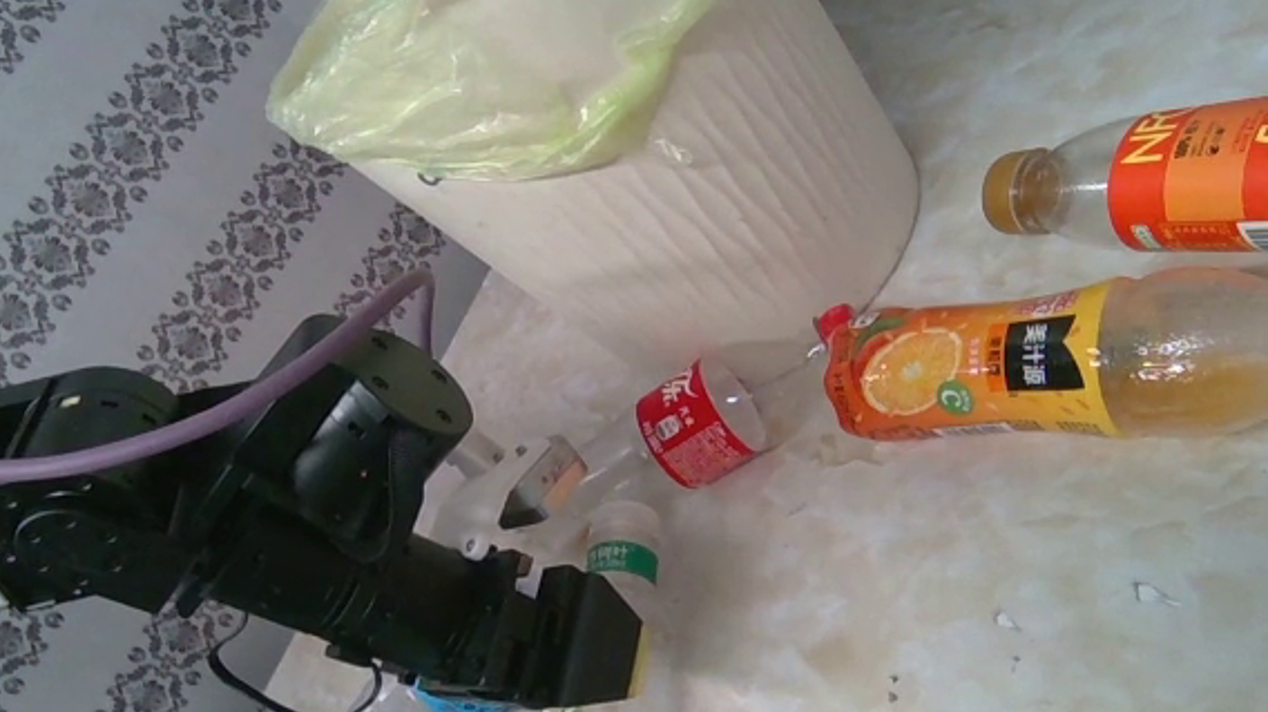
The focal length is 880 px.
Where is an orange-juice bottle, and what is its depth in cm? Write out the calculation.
Position in the image: (1166, 179)
Edge pixels: (1124, 121), (1126, 246)
Apparent span = √((1126 − 1124)² + (246 − 121)²) = 125 px
Real span ≈ 5.2 cm
Depth = focal length × real span ÷ apparent span = 880 × 5.2 ÷ 125 = 36.6 cm
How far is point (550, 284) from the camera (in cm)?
49.0
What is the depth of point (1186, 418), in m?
0.316
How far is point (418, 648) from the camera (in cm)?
35.6
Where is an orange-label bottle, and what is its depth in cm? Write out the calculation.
Position in the image: (967, 369)
Edge pixels: (826, 372), (1098, 359)
Apparent span = √((1098 − 826)² + (372 − 359)²) = 272 px
Real span ≈ 11.6 cm
Depth = focal length × real span ÷ apparent span = 880 × 11.6 ÷ 272 = 37.5 cm
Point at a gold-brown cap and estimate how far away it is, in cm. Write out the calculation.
Position in the image: (1003, 179)
Edge pixels: (1013, 152), (1013, 233)
Apparent span = 233 − 152 = 81 px
Real span ≈ 3.8 cm
Depth = focal length × real span ÷ apparent span = 880 × 3.8 ÷ 81 = 41.3 cm
